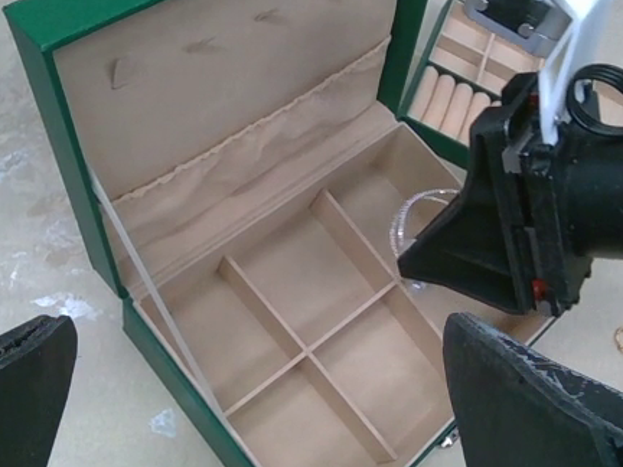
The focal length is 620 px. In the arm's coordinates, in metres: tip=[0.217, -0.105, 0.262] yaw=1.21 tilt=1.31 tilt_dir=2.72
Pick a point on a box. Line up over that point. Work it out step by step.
Box: at (202, 391)
Going straight down, the gripper lands at: (183, 453)
Error right in the image ≈ 0.004 m
Error up in the image ≈ 0.024 m
Image right, in the arm's axes = (cos(yaw), sin(yaw)) = (cos(1.21), sin(1.21)) = (0.353, 0.936)
Image up, in the arm's axes = (-sin(yaw), cos(yaw)) = (-0.936, 0.353)
Move = error right × image right + error up × image up = 0.004 × (0.353, 0.936) + 0.024 × (-0.936, 0.353) = (-0.021, 0.012) m
New position = tip + move = (0.217, -0.105) + (-0.021, 0.012) = (0.196, -0.093) m
Distance to move = √((-0.021)² + 0.012²) = 0.024 m
Lined up already (within 0.02 m)? 0.024 ≥ 0.02, so no
